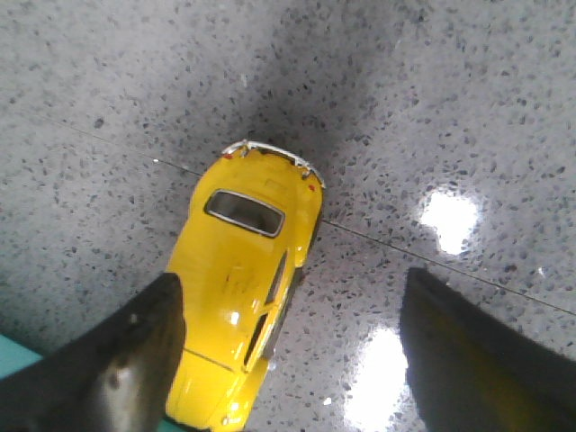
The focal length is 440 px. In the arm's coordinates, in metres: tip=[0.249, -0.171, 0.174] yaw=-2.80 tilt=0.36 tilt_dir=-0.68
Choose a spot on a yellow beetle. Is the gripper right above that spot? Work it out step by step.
Yellow beetle: at (247, 236)
Spot straight below the gripper: (310, 277)
Offset right in the image: about -0.018 m
Offset up in the image: about 0.019 m
Image right, in the arm's axes = (cos(yaw), sin(yaw)) = (cos(-2.80), sin(-2.80)) = (-0.942, -0.335)
Image up, in the arm's axes = (-sin(yaw), cos(yaw)) = (0.335, -0.942)
Move = offset right * image right + offset up * image up = -0.018 * (-0.942, -0.335) + 0.019 * (0.335, -0.942) = (0.023, -0.012) m
Goal = tip + move = (0.249, -0.171) + (0.023, -0.012) = (0.272, -0.183) m
Length of the move = sqrt(0.023^2 + (-0.012)^2) = 0.026 m
Lined up (within 0.02 m)? 0.026 >= 0.02, so no
